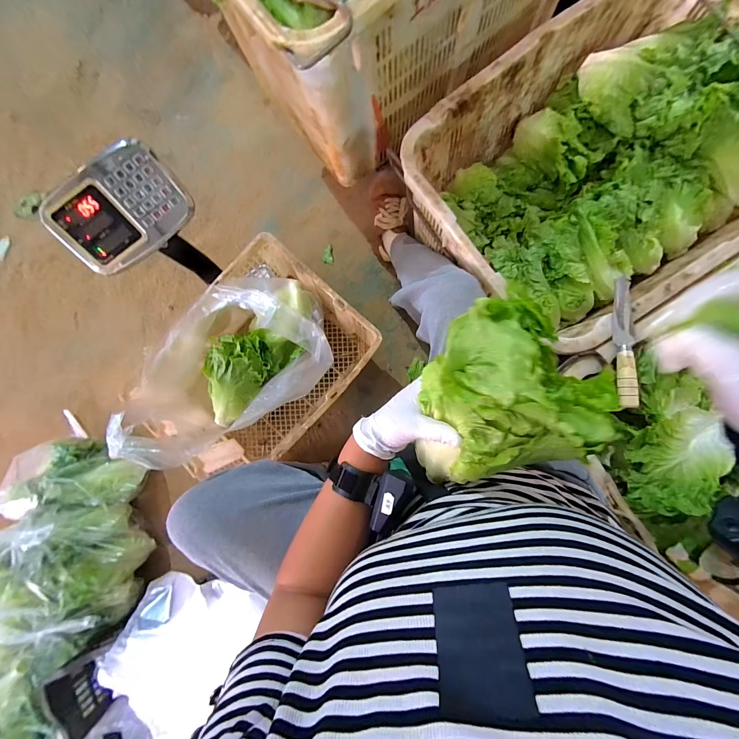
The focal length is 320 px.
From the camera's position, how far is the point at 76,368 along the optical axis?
97.8 centimetres

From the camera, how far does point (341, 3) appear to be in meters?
0.41

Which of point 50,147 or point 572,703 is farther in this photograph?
point 50,147

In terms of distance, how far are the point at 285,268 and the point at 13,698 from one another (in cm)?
108.8

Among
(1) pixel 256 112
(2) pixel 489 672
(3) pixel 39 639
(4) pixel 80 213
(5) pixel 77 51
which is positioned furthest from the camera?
(5) pixel 77 51

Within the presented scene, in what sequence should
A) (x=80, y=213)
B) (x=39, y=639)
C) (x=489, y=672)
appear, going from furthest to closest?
(x=39, y=639) > (x=80, y=213) > (x=489, y=672)

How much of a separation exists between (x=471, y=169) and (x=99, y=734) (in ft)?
4.80

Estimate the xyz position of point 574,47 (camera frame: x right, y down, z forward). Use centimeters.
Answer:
(38.7, -61.0, 60.3)

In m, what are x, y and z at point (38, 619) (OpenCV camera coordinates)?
(-0.736, 0.556, 0.709)

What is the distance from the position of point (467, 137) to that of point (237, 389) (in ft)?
2.38

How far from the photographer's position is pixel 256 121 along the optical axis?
3.133ft

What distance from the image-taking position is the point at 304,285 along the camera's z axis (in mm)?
739

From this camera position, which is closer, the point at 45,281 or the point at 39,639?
the point at 39,639

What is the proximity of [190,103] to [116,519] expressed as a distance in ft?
4.08

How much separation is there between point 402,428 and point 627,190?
2.114 feet

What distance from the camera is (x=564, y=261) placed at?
23.82 inches

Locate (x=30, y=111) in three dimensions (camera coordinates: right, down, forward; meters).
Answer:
(-1.145, -0.872, 1.078)

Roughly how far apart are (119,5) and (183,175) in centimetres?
65.1

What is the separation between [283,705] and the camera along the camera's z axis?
0.630ft

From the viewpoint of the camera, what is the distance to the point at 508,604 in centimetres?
19.9

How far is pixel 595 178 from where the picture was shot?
66.2 centimetres

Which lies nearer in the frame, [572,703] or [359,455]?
[572,703]

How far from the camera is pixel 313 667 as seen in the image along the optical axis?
212mm
